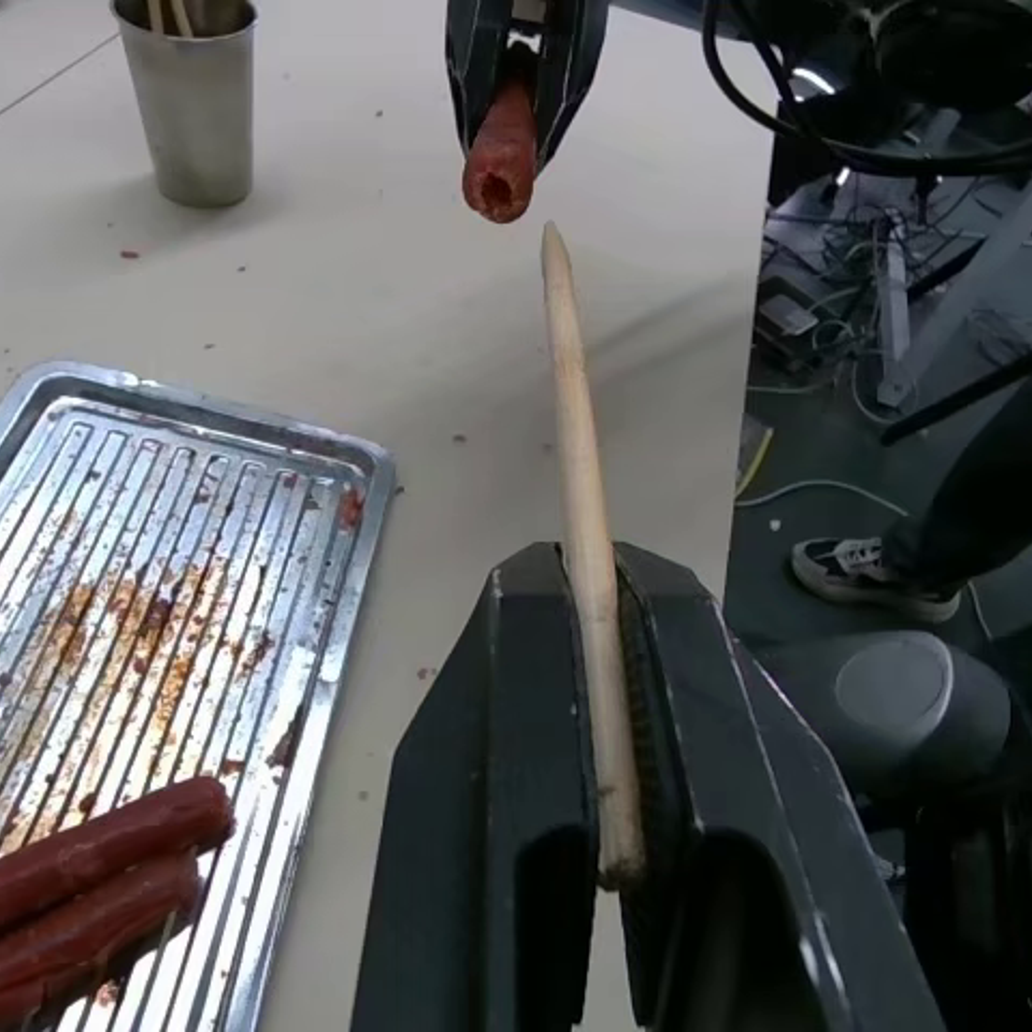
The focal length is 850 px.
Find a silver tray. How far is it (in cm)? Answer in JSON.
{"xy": [112, 618], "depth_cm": 26.9}
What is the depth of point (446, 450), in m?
0.345
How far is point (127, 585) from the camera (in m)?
0.277
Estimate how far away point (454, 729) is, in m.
0.069
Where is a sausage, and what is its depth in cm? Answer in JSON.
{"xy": [188, 815], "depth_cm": 22.1}
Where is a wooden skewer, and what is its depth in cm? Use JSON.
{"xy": [590, 557], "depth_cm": 8.9}
